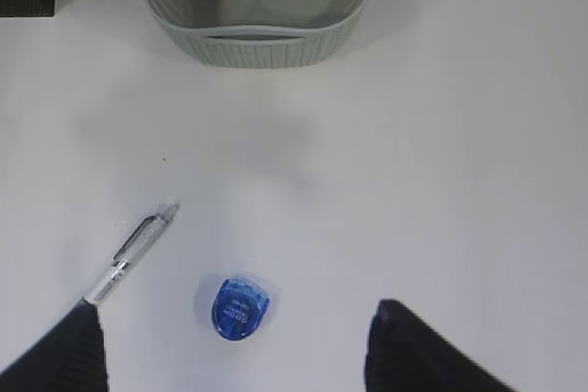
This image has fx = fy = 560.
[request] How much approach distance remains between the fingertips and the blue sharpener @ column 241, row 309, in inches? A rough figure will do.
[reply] About 9 inches
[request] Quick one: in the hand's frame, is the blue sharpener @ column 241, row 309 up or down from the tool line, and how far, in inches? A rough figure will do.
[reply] Down 6 inches
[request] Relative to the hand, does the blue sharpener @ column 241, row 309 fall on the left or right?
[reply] Right
